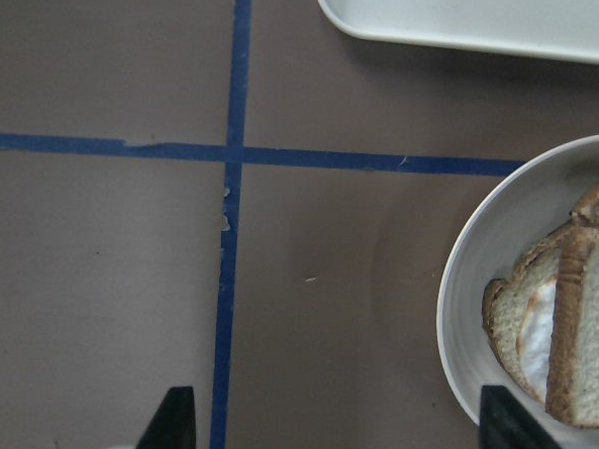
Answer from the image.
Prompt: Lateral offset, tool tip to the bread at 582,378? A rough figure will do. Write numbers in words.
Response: Right by fourteen centimetres.

